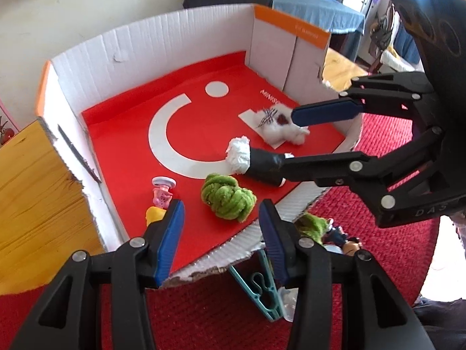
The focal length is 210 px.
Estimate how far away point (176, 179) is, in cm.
19.0
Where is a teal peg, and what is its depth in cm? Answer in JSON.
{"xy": [269, 284], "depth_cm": 13.0}
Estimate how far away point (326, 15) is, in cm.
83.5
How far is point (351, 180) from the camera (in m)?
0.099
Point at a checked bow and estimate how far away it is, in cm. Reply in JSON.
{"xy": [269, 116], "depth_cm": 22.1}
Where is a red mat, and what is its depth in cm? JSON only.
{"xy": [221, 321], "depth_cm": 11.8}
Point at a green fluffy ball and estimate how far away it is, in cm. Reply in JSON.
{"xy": [227, 198], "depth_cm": 14.8}
